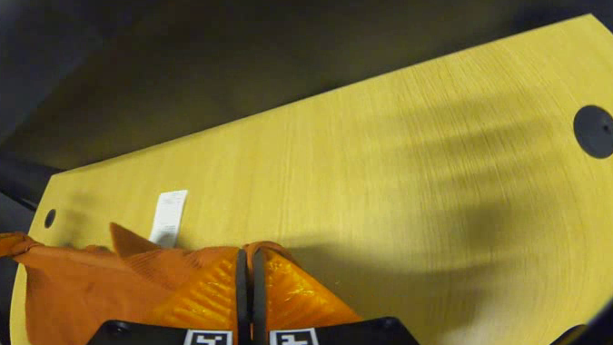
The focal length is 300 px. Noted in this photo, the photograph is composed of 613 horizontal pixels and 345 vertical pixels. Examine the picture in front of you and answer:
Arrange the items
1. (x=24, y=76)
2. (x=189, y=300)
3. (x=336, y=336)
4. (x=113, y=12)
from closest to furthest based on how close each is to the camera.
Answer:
(x=336, y=336) → (x=189, y=300) → (x=113, y=12) → (x=24, y=76)

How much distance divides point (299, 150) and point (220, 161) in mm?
108

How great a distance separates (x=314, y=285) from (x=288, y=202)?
0.673ft

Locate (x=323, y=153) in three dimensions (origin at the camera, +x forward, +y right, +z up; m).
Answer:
(0.330, 0.020, 0.023)

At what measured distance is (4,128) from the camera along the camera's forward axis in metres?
0.272

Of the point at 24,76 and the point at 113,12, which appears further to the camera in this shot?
the point at 24,76

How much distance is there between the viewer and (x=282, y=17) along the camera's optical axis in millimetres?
208

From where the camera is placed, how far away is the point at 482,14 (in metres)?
0.218

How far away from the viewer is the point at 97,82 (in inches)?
9.32

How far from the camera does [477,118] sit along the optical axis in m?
0.276

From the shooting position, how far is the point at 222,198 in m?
0.346

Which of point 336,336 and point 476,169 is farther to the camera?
point 476,169

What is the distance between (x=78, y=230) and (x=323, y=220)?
446mm

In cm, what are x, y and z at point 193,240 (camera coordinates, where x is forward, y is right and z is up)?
(33.1, -13.2, -9.8)

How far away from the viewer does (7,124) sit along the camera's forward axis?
26.7 cm

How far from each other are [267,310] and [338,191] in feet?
0.707

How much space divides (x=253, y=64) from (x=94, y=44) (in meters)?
0.158

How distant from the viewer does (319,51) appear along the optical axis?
0.261 m

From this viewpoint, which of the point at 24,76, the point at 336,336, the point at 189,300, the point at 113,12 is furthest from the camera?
the point at 24,76

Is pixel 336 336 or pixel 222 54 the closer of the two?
pixel 336 336

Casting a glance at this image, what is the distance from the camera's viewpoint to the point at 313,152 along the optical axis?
33.4cm

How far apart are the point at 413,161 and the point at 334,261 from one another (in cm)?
13.6

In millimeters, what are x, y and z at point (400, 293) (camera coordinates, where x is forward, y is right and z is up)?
(238, 90, -128)
